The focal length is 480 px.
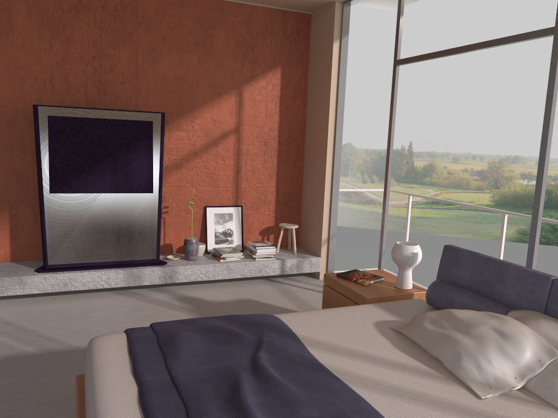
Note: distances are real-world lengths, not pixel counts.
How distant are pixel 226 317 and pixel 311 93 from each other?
372 cm

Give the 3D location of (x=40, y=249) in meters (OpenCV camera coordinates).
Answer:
(-2.48, 0.42, 5.03)

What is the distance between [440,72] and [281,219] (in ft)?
56.7

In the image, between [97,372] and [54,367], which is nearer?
[97,372]

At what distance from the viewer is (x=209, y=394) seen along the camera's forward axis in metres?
1.96

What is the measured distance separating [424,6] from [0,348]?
2125 centimetres

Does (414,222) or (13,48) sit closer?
(13,48)

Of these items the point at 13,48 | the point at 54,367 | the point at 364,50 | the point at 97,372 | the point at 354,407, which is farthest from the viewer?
the point at 364,50

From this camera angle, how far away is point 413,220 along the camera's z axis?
71.7 feet

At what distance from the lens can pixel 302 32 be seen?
581 centimetres

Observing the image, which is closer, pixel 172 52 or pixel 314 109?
pixel 172 52

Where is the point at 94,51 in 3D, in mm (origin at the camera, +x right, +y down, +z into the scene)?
(-1891, -1612, 4955)

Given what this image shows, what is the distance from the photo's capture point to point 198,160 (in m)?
5.55

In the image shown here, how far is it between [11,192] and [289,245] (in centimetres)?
310

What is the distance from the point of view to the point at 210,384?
2.04 metres

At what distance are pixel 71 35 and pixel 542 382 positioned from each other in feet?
16.2

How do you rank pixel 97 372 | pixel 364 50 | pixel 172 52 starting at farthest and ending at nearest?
pixel 364 50 → pixel 172 52 → pixel 97 372

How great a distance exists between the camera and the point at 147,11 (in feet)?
16.7

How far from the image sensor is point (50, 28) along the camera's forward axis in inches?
188

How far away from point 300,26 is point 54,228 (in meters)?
3.57

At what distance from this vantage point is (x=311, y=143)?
587 cm

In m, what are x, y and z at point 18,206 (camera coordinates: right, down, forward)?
(-2.64, -0.02, 4.89)

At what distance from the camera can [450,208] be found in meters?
21.3
